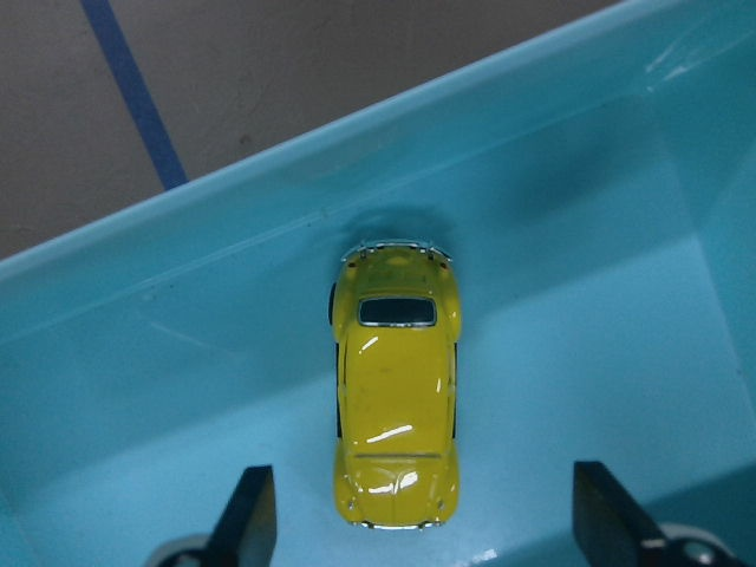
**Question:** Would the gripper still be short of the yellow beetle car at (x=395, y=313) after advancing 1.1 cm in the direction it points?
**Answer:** Yes

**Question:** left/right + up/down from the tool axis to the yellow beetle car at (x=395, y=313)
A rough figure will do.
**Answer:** Left by 1 cm, up by 5 cm

